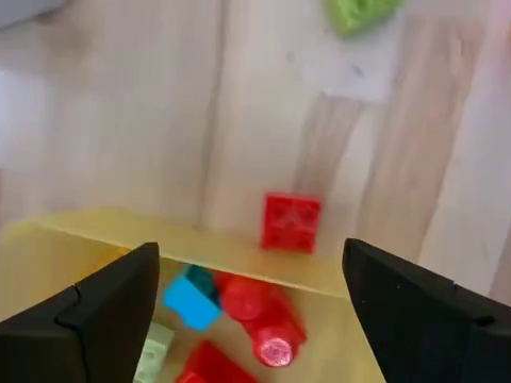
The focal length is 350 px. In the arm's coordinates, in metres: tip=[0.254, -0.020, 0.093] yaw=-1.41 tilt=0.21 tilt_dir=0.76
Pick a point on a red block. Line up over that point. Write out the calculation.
Red block: at (291, 222)
Going straight down, the gripper lands at: (257, 195)
Gap right in the image ≈ 0.021 m
Gap up in the image ≈ -0.015 m
Image right, in the arm's axes = (cos(yaw), sin(yaw)) = (cos(-1.41), sin(-1.41)) = (0.160, -0.987)
Image up, in the arm's axes = (-sin(yaw), cos(yaw)) = (0.987, 0.160)
Move = gap right · image right + gap up · image up = 0.021 · (0.160, -0.987) + (-0.015) · (0.987, 0.160) = (-0.011, -0.023) m
Goal = tip + move = (0.254, -0.020) + (-0.011, -0.023) = (0.243, -0.043) m
Distance to move = √((-0.011)² + (-0.023)²) = 0.025 m
Lined up already (within 0.02 m)? 0.025 ≥ 0.02, so no
